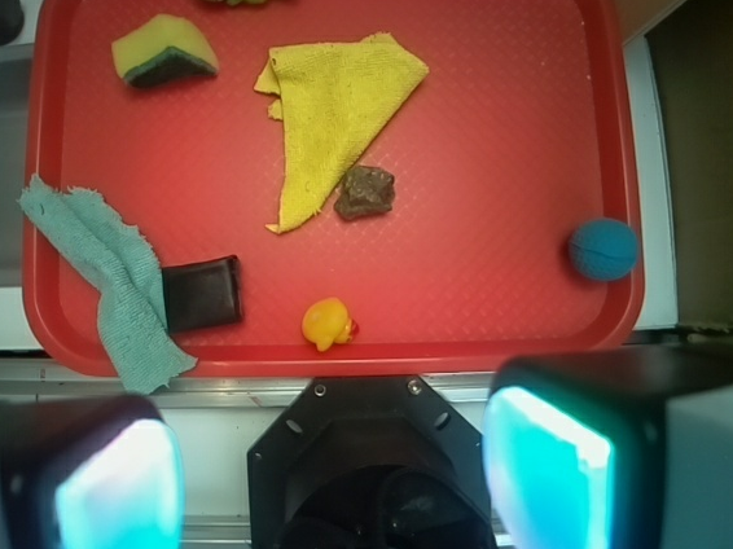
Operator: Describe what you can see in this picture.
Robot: A red tray holds several small items, including a yellow cloth, a teal cloth, a sponge, a brown rock, a blue ball, a black rectangular object and a yellow rubber duck. Part of another yellow-green item shows at the top edge. Dark gripper parts with glowing blue-green surfaces are at the bottom of the view.
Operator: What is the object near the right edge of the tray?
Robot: A blue textured ball
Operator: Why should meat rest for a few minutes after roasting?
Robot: Resting helps the meat hold on to its juices when it is cut.
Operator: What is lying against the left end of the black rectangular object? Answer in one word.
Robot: Cloth
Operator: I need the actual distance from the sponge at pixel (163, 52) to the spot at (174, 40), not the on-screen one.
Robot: 0.010m
